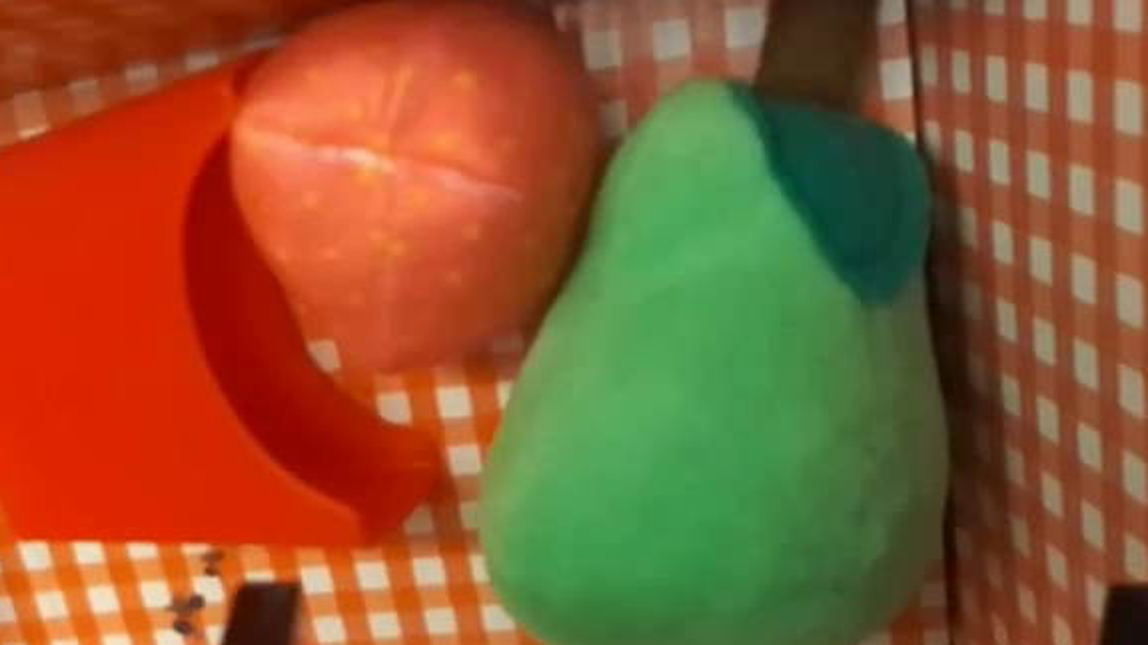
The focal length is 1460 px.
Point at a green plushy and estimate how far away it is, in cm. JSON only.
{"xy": [715, 426], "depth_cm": 18.1}
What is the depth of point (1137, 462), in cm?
16.9
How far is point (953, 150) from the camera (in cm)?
20.6
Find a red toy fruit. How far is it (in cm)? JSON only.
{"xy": [414, 178], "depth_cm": 18.6}
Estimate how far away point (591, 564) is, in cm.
18.7
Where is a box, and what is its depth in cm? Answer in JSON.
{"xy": [1115, 106], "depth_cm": 15.9}
